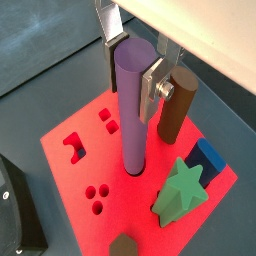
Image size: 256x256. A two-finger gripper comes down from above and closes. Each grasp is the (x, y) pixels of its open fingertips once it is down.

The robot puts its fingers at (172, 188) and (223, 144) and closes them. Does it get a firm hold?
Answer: No

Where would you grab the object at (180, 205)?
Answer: [[159, 164], [201, 224]]

